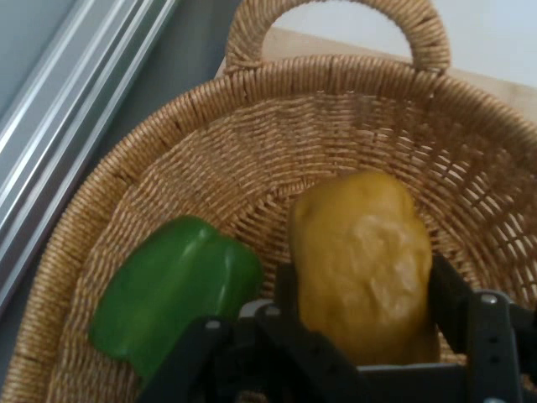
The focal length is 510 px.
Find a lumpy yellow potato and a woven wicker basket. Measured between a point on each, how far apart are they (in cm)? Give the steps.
Lumpy yellow potato: at (361, 252), depth ≈ 16.1 cm
Woven wicker basket: at (352, 108), depth ≈ 27.4 cm
Difference across the image ≈ 6.8 cm
Depth difference = 27.4 - 16.1 = 11.3 cm
Total distance = √(difference across the image² + depth difference²) = √(6.8² + 11.3²) = 13.2 cm
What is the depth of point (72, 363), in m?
0.248
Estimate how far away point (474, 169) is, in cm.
26.0
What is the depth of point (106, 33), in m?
0.463
